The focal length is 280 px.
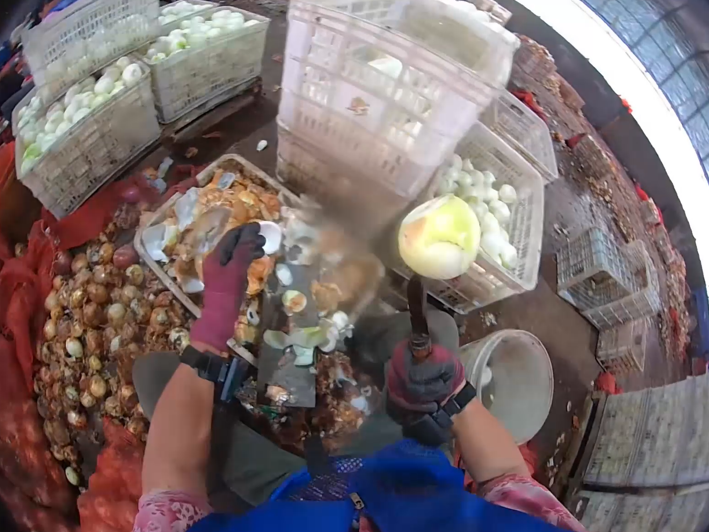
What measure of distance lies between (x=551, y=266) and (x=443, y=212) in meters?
1.388

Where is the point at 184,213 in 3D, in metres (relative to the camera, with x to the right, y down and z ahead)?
(-0.388, -0.121, 0.550)

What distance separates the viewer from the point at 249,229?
0.360 meters

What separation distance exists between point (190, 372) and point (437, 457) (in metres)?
0.381

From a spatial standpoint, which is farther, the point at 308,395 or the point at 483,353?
the point at 483,353

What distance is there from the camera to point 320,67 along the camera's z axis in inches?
14.55

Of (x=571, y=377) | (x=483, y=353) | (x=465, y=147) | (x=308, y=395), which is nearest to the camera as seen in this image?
(x=308, y=395)

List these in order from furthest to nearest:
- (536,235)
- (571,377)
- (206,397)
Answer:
1. (571,377)
2. (536,235)
3. (206,397)

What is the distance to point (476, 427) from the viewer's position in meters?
0.306

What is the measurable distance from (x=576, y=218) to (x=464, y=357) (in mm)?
1608

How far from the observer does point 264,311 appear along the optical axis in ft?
1.678

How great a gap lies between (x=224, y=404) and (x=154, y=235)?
1.685ft

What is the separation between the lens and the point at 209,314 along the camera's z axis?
313 millimetres

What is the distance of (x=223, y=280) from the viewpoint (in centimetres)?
31.9

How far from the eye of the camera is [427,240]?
0.722 feet

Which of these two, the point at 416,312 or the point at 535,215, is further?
the point at 535,215

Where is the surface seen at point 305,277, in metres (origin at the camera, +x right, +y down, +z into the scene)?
(-0.101, 0.022, 0.571)

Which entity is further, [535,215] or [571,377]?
[571,377]

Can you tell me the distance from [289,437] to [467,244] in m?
0.759

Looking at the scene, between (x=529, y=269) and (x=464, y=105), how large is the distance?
0.479 meters

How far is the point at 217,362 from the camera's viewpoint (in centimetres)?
30.9

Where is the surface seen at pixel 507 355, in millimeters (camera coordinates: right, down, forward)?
(488, 284, 769)

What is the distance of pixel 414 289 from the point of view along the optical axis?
0.949 feet
